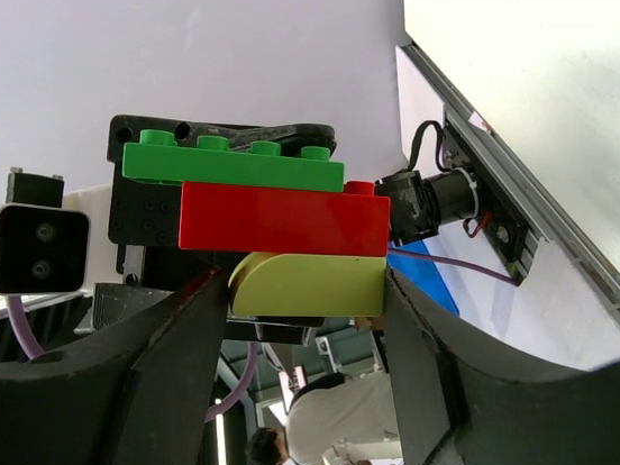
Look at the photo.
The spot at pixel <42, 96> or the spot at pixel <482, 49>, which one's closer? The spot at pixel <482, 49>
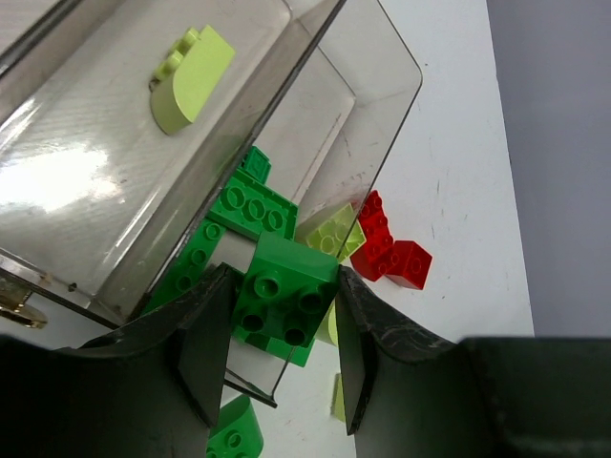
The spot at pixel <543, 239> or the spot at pixel <90, 263>, which one's closer? The spot at pixel <90, 263>
